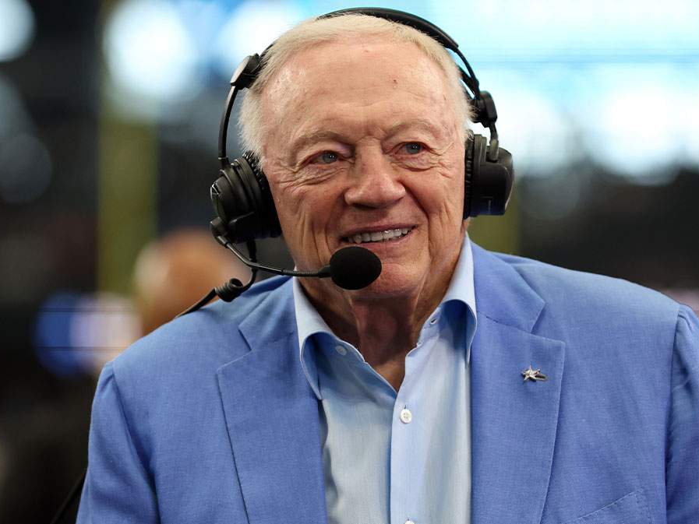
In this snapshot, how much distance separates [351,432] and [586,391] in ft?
1.19

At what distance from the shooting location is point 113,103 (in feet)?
23.5

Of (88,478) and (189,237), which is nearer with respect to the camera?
(88,478)

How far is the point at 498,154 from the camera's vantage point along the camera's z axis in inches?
113

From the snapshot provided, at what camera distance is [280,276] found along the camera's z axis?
11.4ft

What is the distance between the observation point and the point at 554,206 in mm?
7039

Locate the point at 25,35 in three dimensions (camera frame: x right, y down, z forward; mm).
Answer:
(-1311, -918, 7150)

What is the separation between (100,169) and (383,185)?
4690 mm

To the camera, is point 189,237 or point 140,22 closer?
point 189,237

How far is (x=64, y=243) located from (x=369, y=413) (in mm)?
4537

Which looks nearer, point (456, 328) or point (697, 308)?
point (456, 328)

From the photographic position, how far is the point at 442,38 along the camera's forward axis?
114 inches

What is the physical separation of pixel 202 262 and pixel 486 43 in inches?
74.2

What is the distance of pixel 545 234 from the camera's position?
6.98 meters

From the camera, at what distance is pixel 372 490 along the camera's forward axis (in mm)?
2586

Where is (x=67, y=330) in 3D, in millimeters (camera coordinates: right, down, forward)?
(-1111, 270, 6959)

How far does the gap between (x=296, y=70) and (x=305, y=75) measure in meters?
0.04

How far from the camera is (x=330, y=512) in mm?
2597

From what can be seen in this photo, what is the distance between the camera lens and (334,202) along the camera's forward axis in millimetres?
2665

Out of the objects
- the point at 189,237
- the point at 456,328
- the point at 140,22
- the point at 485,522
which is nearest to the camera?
the point at 485,522

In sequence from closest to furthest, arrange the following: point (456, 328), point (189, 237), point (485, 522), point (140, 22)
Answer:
point (485, 522) → point (456, 328) → point (189, 237) → point (140, 22)

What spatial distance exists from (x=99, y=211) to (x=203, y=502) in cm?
464

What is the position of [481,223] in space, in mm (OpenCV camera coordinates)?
(525, -154, 6967)
